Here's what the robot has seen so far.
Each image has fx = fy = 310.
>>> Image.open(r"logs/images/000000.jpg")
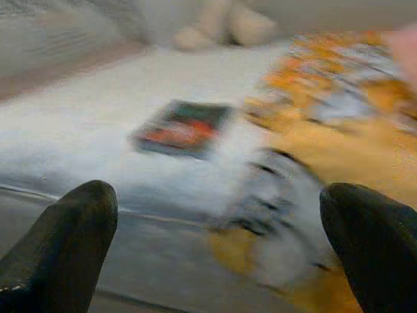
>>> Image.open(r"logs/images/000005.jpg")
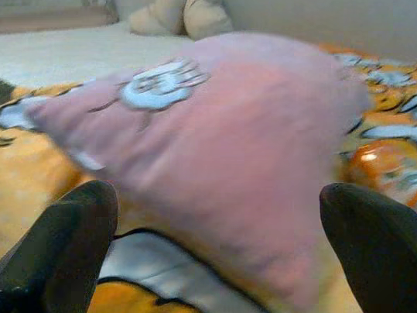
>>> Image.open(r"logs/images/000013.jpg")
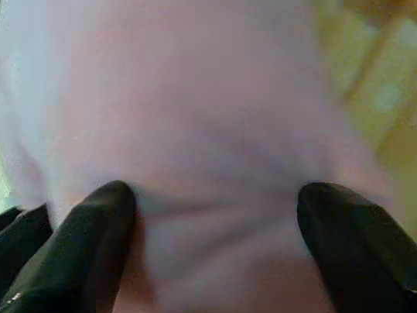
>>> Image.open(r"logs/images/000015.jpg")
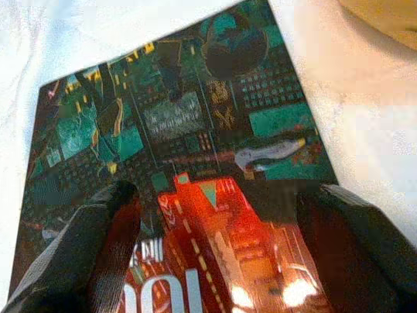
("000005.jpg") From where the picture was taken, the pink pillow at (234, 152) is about 23 cm away.
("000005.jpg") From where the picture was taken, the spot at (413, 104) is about 66 cm away.
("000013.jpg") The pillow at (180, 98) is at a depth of 10 cm.
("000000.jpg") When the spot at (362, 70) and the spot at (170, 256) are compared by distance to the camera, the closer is the spot at (170, 256).
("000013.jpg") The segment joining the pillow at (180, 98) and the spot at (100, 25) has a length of 4 cm.
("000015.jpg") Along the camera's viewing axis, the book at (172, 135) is 15 cm out.
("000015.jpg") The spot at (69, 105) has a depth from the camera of 18 cm.
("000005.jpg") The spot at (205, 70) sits 29 cm from the camera.
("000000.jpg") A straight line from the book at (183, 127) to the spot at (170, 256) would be 26 cm long.
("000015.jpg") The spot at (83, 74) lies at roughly 19 cm from the camera.
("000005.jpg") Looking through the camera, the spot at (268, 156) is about 23 cm away.
